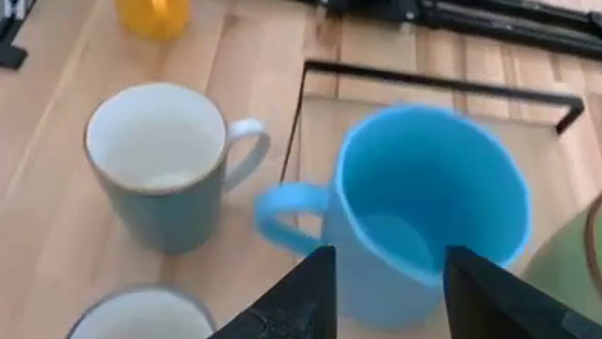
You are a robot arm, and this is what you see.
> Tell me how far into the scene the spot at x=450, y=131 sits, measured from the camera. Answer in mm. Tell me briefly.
Relative to the camera, the spot at x=450, y=131 sits at a depth of 236 millimetres.
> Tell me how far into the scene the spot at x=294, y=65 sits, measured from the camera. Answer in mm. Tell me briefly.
Relative to the camera, the spot at x=294, y=65 sits at a depth of 564 millimetres.
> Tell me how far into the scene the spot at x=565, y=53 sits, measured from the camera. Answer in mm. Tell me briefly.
Relative to the camera, the spot at x=565, y=53 sits at a depth of 641 millimetres.
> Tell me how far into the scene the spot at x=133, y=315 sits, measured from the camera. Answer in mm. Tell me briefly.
Relative to the camera, the spot at x=133, y=315 sits at a depth of 301 millimetres.
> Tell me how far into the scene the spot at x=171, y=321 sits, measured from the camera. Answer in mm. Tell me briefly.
Relative to the camera, the spot at x=171, y=321 sits at a depth of 302 millimetres.
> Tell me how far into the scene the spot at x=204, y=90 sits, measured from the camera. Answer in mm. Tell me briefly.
Relative to the camera, the spot at x=204, y=90 sits at a depth of 529 millimetres.
